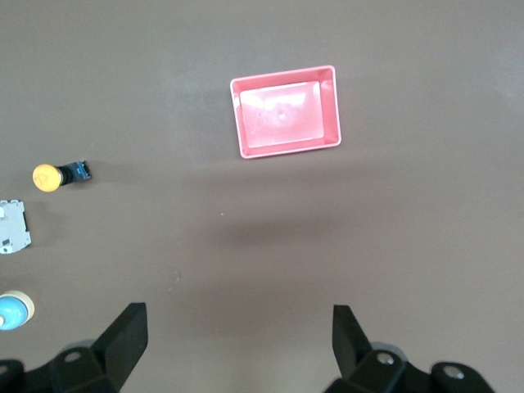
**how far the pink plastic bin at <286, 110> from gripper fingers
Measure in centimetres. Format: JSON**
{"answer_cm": 39.8}

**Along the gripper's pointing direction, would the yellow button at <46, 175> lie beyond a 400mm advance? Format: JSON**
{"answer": false}

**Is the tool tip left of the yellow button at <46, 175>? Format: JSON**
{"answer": false}

